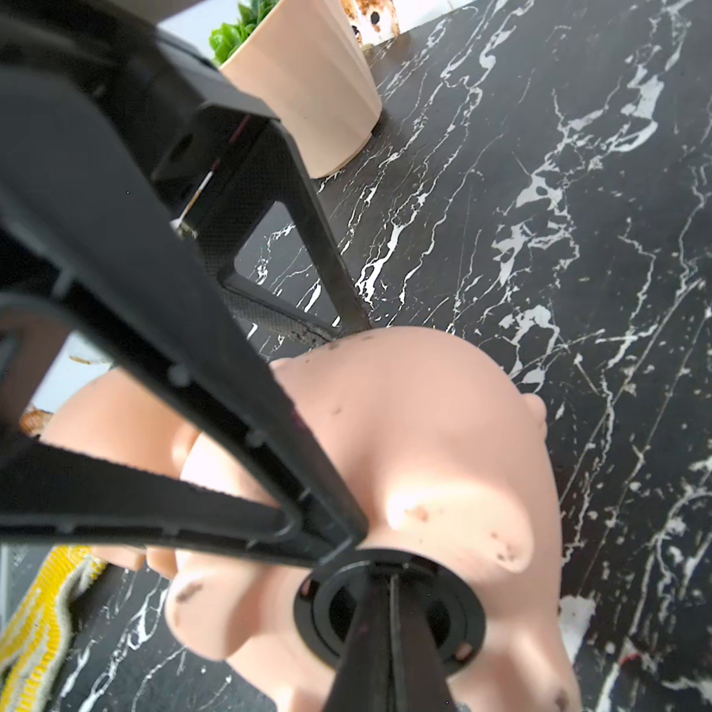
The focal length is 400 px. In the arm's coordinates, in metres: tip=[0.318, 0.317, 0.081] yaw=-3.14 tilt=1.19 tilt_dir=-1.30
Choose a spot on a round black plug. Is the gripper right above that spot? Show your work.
Round black plug: pixel (318, 607)
Spot straight below the gripper: (396, 588)
Offset right in the image ~ -0.014 m
Offset up in the image ~ -0.004 m
Image right, in the arm's axes = (cos(yaw), sin(yaw)) = (cos(-3.14), sin(-3.14)) = (-1.000, -0.002)
Image up, in the arm's axes = (-sin(yaw), cos(yaw)) = (0.002, -1.000)
Move = offset right * image right + offset up * image up = -0.014 * (-1.000, -0.002) + (-0.004) * (0.002, -1.000) = (0.014, 0.004) m
Goal = tip + move = (0.318, 0.317) + (0.014, 0.004) = (0.332, 0.321) m
Distance to move = sqrt(0.014**2 + 0.004**2) = 0.015 m
Lined up (within 0.02 m)? 0.015 < 0.02, so yes
